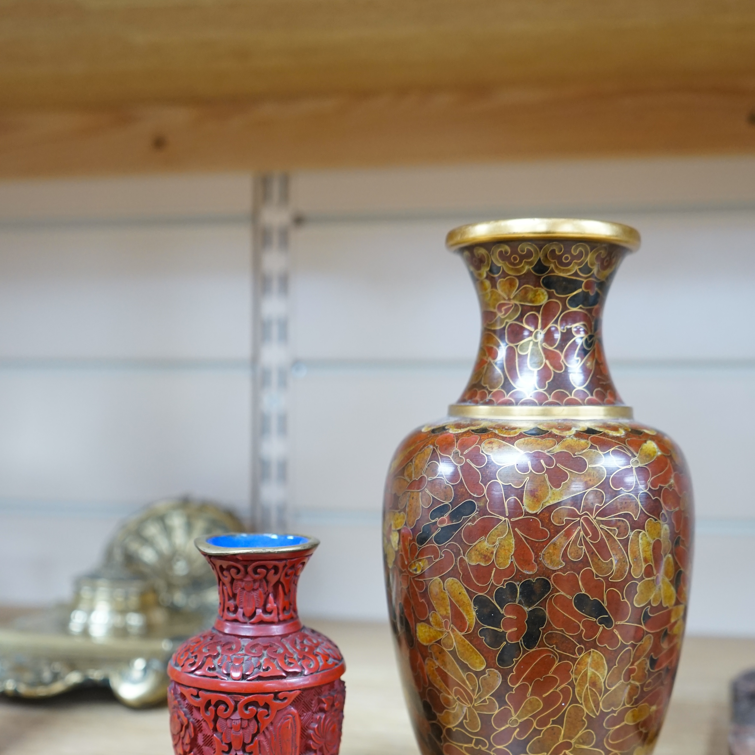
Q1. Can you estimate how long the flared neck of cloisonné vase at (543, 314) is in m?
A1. approximately 0.069 meters

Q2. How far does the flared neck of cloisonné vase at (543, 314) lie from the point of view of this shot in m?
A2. approximately 0.506 meters

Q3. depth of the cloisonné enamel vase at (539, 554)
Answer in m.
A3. approximately 0.471 meters

